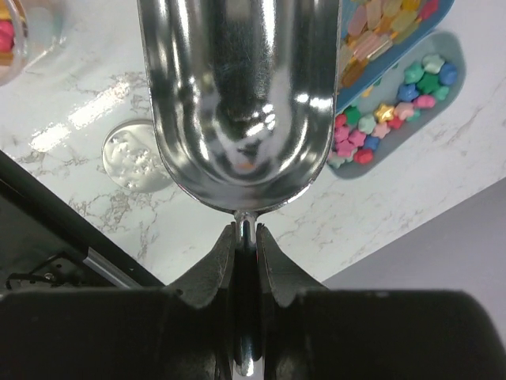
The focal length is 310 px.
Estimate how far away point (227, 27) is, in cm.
9.6
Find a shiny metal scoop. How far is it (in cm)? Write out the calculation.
Pixel: (241, 70)
Endpoints: (152, 107), (334, 107)
Size in pixels = 334 − 152 = 182 px
Physical size ≈ 6.5 cm
Depth = focal length × physical size / size in pixels = 310 × 6.5 / 182 = 11.1 cm
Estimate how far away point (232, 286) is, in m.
0.080
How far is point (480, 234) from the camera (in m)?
0.565
